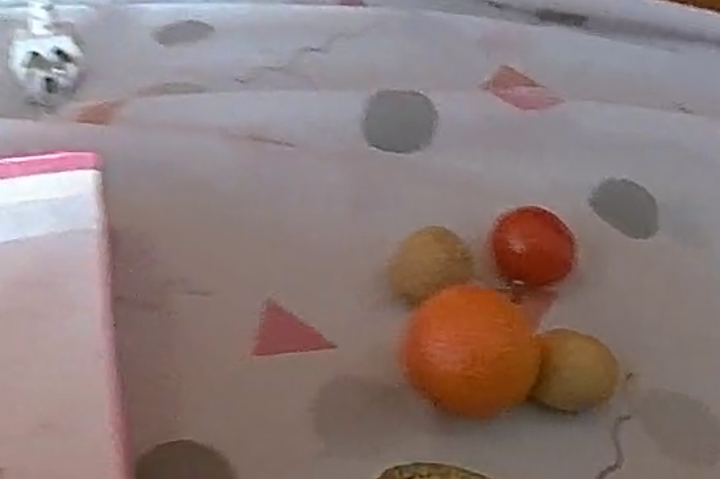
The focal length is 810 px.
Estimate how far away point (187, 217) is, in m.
0.269
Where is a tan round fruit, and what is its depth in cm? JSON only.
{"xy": [435, 260], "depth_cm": 25.4}
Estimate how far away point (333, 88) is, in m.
0.345
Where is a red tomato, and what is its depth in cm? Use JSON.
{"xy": [531, 242], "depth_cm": 27.1}
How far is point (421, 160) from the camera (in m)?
0.318
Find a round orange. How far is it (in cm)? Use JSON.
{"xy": [472, 354], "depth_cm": 21.5}
